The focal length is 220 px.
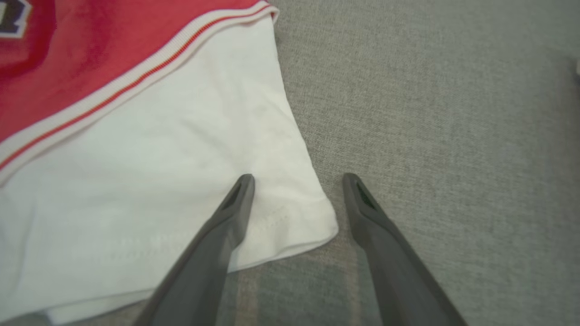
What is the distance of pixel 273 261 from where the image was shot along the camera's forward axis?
87 millimetres

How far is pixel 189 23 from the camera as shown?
0.382 feet

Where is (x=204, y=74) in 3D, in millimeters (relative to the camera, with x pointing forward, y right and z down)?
(112, -42, -44)

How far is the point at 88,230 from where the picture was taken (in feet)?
0.28

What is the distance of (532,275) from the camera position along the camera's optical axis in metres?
0.09

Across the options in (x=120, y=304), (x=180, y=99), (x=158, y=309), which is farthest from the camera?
(x=180, y=99)

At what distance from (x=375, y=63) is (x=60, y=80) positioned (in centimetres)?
16.4

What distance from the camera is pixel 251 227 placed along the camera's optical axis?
0.296 ft

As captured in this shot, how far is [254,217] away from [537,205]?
0.430 feet

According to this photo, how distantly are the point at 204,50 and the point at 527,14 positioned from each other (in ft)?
0.83

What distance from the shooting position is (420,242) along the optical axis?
92 millimetres

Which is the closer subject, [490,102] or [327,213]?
[327,213]

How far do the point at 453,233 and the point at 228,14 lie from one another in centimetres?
15.1

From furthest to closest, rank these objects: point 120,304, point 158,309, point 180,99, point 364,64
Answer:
point 364,64, point 180,99, point 120,304, point 158,309

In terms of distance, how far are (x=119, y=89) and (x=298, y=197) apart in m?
0.10

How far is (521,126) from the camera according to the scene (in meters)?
0.12

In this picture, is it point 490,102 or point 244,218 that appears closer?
point 244,218

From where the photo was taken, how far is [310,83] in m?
0.12

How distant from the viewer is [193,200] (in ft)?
0.30

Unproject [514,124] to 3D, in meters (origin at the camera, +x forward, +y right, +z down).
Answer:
(0.117, 0.123, -0.021)

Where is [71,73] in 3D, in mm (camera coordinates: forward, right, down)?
(106, -107, -44)

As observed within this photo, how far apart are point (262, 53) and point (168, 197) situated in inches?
3.30

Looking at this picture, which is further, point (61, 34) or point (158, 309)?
point (61, 34)
